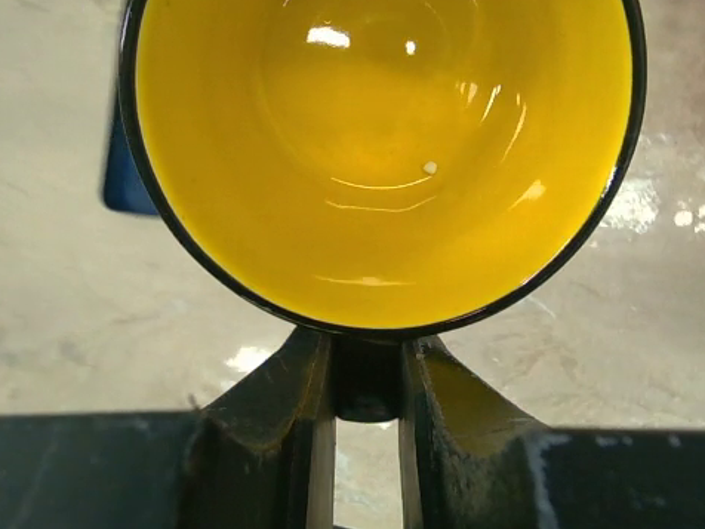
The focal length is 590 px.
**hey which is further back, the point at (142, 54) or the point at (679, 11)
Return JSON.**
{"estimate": "point at (679, 11)"}

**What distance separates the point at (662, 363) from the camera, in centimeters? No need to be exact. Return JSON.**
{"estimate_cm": 32}

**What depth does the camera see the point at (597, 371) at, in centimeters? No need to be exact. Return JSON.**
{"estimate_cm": 33}

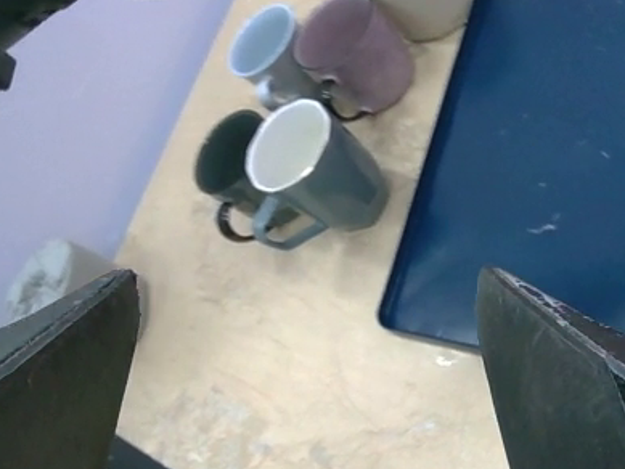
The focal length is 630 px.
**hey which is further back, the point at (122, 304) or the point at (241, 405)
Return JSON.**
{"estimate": "point at (241, 405)"}

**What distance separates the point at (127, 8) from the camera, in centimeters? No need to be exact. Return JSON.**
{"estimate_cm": 80}

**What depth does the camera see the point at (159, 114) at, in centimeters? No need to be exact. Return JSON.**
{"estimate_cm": 85}

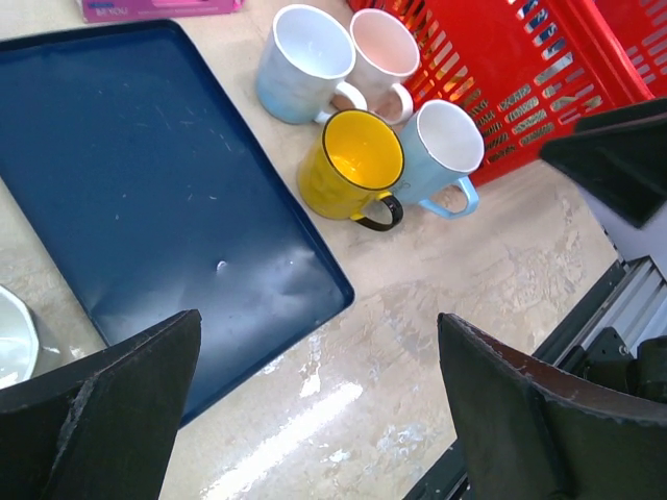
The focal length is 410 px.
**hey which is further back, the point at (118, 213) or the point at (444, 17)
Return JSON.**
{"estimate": "point at (444, 17)"}

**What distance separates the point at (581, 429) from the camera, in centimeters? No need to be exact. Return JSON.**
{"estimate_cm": 6}

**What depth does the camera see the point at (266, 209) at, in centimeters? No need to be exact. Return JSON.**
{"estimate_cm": 42}

